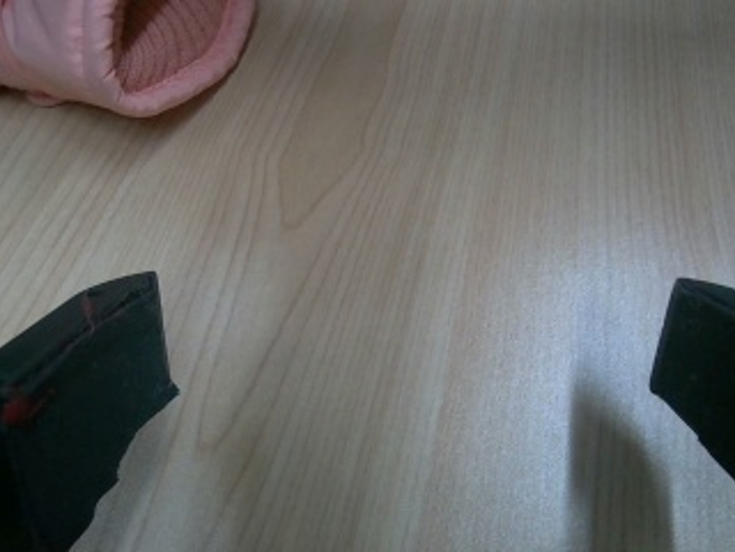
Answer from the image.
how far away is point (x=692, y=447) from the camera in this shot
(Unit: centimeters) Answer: about 10.1 cm
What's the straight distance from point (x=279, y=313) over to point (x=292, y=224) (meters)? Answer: about 0.027 m
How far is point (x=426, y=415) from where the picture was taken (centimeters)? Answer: about 10.7 cm
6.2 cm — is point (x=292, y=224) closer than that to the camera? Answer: no
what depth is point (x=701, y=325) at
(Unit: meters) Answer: about 0.075 m
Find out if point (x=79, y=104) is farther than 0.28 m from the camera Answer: no
